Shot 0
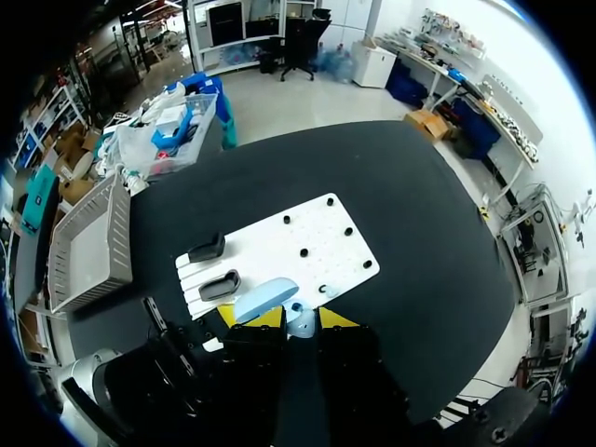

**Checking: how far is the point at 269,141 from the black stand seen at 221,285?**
321 mm

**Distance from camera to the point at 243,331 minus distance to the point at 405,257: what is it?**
-223 mm

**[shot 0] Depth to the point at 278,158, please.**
380 mm

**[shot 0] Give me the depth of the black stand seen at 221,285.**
244 mm

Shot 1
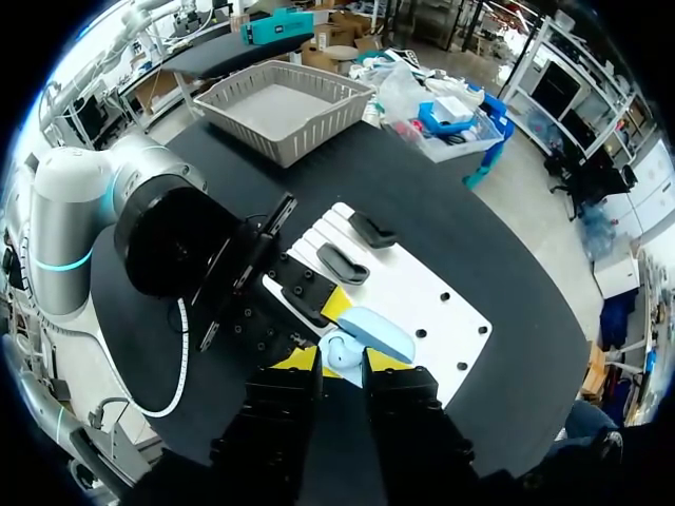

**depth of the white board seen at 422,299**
277 mm

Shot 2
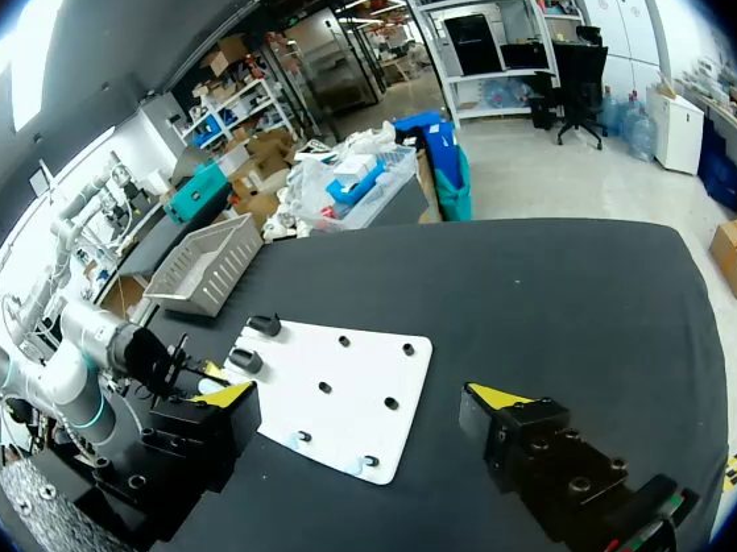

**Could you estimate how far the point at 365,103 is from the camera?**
4616 mm

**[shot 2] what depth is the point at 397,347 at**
296 mm

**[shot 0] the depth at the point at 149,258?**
281 mm

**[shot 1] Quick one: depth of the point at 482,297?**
290 mm

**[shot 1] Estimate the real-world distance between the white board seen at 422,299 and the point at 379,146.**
290 mm

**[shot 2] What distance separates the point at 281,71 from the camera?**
2505 mm

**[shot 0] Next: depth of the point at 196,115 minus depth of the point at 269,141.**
157 mm

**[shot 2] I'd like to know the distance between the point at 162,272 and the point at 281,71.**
3065 mm

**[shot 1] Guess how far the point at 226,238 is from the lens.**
135 mm

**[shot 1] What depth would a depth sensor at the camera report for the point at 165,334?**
247 mm

